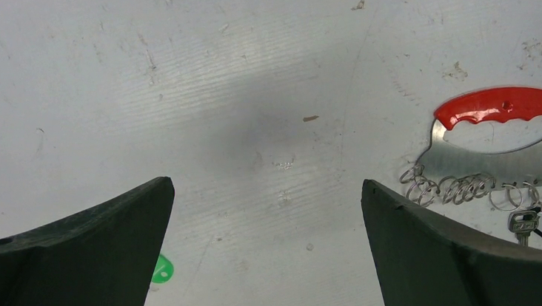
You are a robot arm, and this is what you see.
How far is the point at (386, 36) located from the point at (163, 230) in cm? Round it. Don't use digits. twenty-one centimetres
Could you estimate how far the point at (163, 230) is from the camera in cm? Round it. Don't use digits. fourteen centimetres
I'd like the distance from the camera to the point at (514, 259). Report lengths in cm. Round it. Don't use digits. six centimetres
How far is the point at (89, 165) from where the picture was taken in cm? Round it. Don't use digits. twenty-five centimetres
